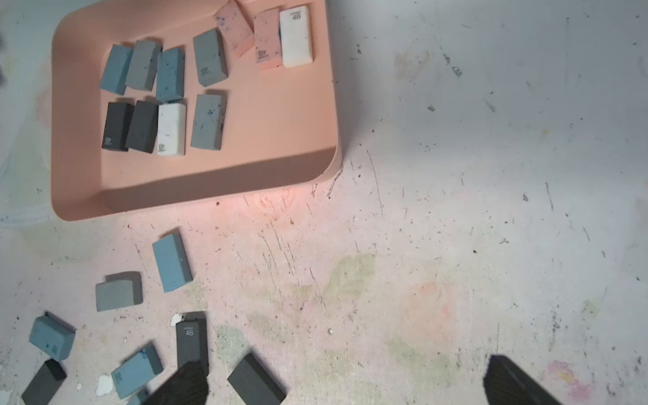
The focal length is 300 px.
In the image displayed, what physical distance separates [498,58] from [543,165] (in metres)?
0.082

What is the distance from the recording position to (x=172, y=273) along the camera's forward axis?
282 millimetres

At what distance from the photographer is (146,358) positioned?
284mm

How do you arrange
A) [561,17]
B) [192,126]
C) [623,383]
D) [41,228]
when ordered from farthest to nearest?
[41,228], [192,126], [561,17], [623,383]

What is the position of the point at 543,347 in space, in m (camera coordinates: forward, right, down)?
(0.201, 0.149, 0.091)

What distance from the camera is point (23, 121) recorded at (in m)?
0.375

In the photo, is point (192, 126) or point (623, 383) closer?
point (623, 383)

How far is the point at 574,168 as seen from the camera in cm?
20.4

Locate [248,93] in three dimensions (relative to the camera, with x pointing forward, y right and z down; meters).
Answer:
(0.282, -0.068, -0.094)

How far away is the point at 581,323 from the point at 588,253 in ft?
0.143

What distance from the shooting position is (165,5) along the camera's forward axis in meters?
0.296

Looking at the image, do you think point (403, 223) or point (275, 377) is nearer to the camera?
point (403, 223)

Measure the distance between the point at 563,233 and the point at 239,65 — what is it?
0.294 m

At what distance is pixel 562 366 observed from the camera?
0.197 metres

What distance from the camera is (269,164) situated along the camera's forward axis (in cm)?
27.1

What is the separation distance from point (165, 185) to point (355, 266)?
7.83 inches

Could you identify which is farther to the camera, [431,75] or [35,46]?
[35,46]

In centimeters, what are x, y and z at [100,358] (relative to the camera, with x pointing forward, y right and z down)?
(31.1, -22.0, 14.3)

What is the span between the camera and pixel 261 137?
10.82 inches

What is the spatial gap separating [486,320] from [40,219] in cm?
45.7

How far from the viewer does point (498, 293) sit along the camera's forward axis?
212 millimetres

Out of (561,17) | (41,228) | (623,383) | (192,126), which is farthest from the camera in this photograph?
(41,228)

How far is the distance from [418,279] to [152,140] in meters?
0.274
